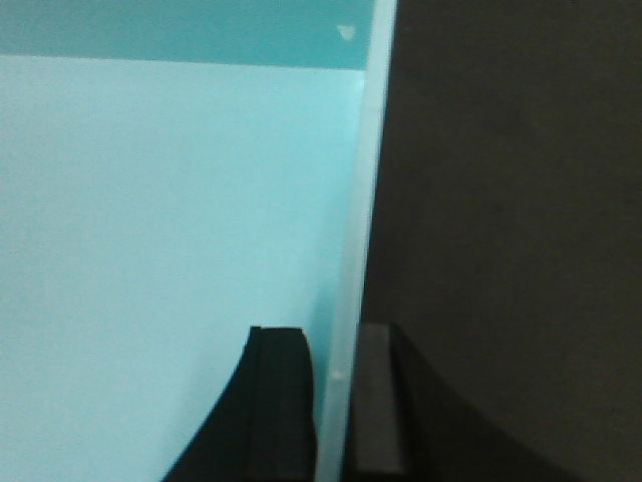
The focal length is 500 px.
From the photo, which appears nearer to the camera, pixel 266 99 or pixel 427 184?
pixel 266 99

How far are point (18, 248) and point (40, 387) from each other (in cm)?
5.3

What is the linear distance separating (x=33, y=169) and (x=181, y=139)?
0.197ft

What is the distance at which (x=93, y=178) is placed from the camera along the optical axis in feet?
0.65

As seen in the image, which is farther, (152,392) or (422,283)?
(422,283)

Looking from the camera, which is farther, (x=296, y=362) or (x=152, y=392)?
(x=152, y=392)

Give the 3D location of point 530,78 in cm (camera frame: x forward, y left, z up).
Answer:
(58.1, -24.8, 17.1)

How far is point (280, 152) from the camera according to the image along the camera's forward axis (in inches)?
7.45

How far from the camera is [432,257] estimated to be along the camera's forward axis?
480 millimetres

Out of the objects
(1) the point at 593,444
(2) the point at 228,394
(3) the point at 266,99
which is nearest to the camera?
(2) the point at 228,394

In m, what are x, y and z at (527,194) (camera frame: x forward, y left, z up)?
(0.507, -0.214, 0.032)

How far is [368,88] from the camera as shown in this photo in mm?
119

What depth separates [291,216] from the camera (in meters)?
0.19

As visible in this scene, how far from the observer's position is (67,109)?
208 millimetres

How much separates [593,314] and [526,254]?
76 millimetres

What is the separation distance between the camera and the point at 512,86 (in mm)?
576

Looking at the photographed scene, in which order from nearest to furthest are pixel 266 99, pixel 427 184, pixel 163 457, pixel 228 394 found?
pixel 228 394, pixel 163 457, pixel 266 99, pixel 427 184

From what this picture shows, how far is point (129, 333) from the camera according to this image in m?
0.18

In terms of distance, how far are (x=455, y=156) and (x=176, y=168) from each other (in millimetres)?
405

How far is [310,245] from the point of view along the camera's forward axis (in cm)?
19.1

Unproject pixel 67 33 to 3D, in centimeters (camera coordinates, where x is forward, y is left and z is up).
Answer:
(20.6, 10.2, 7.9)

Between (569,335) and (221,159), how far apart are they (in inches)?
14.72

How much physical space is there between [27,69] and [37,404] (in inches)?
5.48
